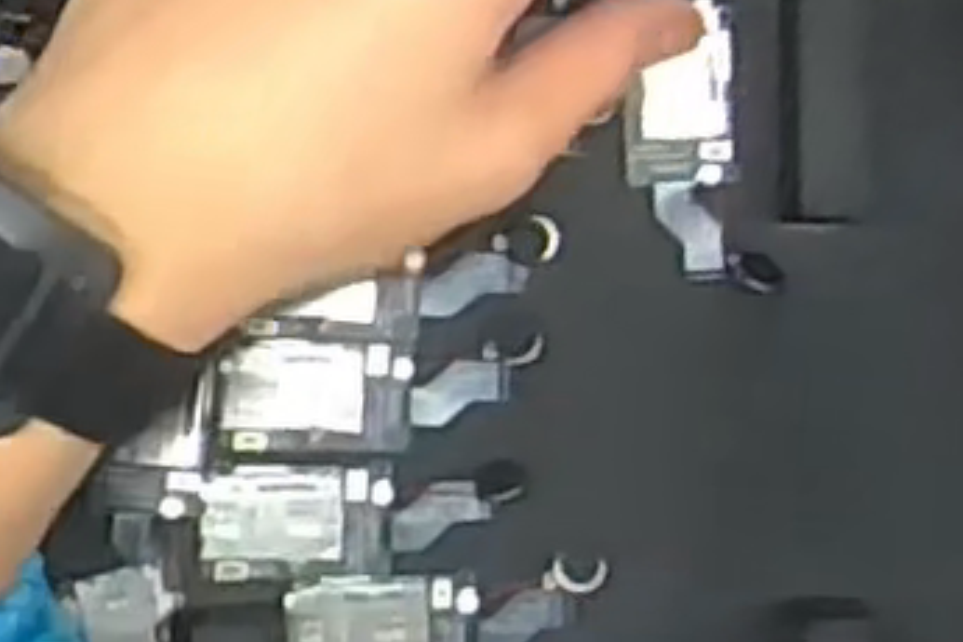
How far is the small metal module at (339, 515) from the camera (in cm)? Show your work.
Edge pixels: (199, 498), (521, 494)
Real span ≈ 6.6 cm
Span in pixels = √((521 - 199)² + (498 - 494)²) = 322 px
Focal length ≈ 1780 px
Distance from the camera = focal length · real span / span in pixels = 1780 · 6.6 / 322 = 36.5 cm
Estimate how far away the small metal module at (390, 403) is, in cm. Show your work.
Edge pixels: (211, 395), (507, 401)
Real span ≈ 6.0 cm
Span in pixels = √((507 - 211)² + (401 - 395)²) = 296 px
Distance from the camera = focal length · real span / span in pixels = 1780 · 6.0 / 296 = 36.1 cm
